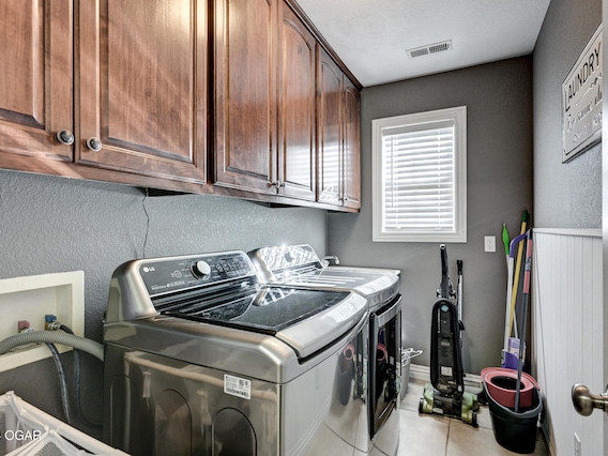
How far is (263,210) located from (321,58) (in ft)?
3.44

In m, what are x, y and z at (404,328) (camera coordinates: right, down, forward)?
(0.84, 0.84, 2.86)

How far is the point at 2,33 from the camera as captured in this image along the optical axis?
690 millimetres

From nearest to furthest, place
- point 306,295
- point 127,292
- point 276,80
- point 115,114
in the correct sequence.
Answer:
1. point 115,114
2. point 127,292
3. point 306,295
4. point 276,80

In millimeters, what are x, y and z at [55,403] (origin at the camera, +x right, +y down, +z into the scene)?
(-799, 562, 1095)

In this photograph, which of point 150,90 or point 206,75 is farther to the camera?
point 206,75

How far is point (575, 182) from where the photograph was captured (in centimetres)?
149

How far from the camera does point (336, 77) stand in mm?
2449

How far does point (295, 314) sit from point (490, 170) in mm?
2163

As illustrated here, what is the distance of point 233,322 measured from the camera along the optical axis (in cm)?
97

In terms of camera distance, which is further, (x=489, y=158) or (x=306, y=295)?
(x=489, y=158)

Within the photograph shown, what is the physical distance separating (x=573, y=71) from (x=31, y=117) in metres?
1.94

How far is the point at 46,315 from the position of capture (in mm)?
1085

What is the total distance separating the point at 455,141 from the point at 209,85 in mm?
2093

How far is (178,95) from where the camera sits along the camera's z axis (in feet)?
3.65

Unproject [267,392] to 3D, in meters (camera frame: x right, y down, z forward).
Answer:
(-0.09, 0.40, 0.82)

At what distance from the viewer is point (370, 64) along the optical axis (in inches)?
100

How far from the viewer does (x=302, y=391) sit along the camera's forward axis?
34.4 inches

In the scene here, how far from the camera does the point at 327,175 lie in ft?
7.39

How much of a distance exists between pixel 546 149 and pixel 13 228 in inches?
100

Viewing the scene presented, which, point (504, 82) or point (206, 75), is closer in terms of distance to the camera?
point (206, 75)

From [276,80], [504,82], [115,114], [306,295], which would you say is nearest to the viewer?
[115,114]

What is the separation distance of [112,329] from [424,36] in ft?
7.64
